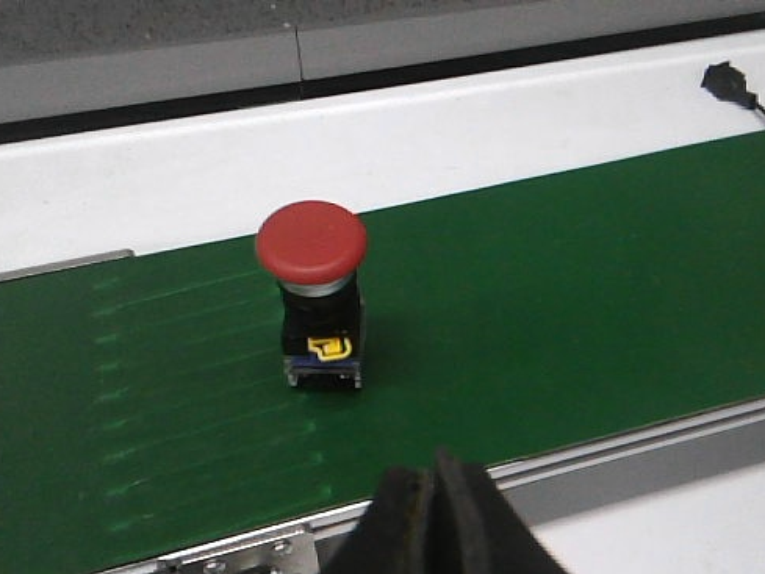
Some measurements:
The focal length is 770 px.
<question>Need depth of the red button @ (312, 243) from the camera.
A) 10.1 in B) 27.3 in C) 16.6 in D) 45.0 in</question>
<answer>A</answer>
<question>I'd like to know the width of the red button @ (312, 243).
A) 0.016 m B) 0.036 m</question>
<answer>B</answer>
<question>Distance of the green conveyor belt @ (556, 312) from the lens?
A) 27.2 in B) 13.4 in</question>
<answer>B</answer>
